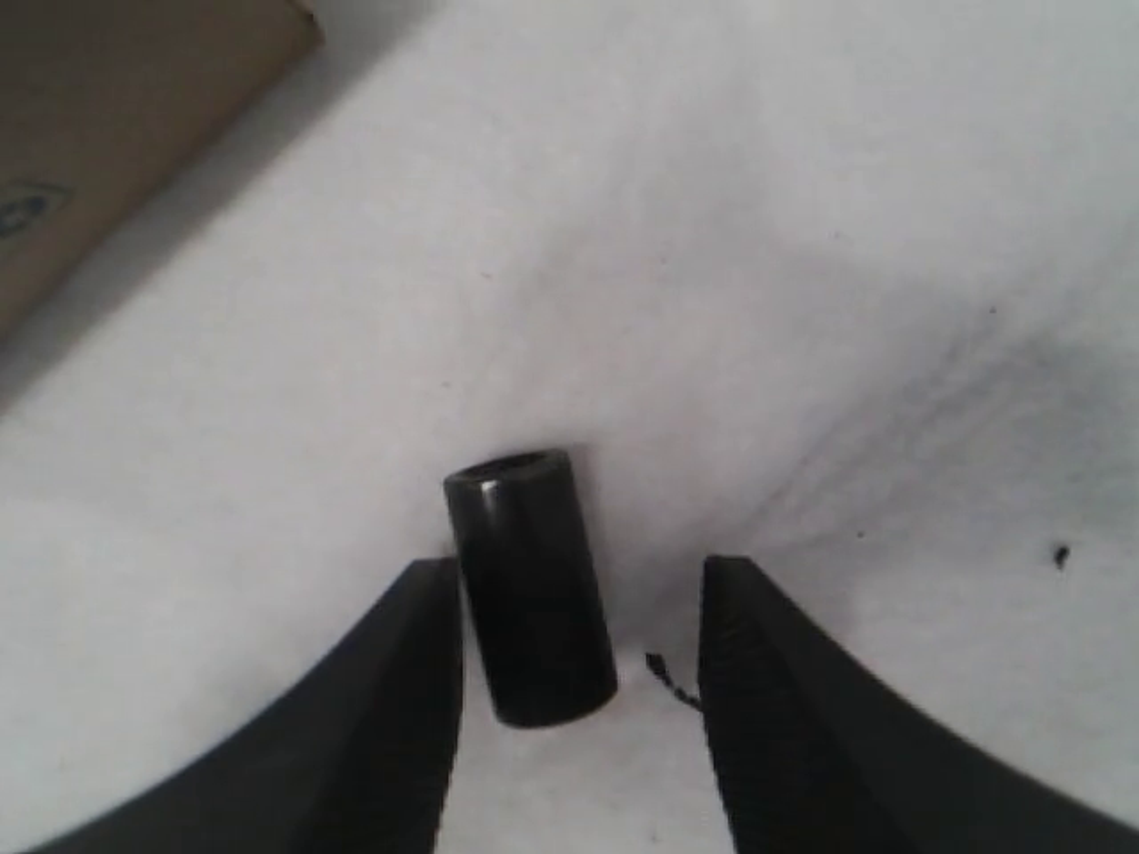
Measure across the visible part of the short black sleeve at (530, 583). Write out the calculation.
Physical size ~ 3.8 cm
Edges: (503, 458), (561, 722)
Size in the image = sqrt((561 - 503)**2 + (722 - 458)**2) = 270 px
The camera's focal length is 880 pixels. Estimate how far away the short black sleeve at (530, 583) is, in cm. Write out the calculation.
Distance = focal length * physical size / size in the image = 880 * 3.8 / 270 = 12.4 cm
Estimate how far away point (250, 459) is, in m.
0.133
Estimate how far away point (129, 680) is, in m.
0.137
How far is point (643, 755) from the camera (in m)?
0.136
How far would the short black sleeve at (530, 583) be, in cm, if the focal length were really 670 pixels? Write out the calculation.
Distance = focal length * physical size / size in the image = 670 * 3.8 / 270 = 9.4 cm
